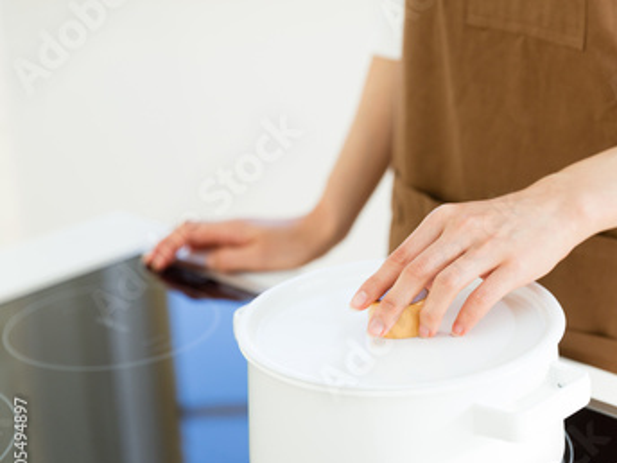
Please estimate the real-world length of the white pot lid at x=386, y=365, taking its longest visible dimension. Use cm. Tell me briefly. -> About 22.5 cm, I think.
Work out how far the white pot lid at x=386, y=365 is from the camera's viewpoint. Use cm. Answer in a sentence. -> It's 114.4 cm away.
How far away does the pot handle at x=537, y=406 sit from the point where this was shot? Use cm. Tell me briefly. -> About 110.0 cm.
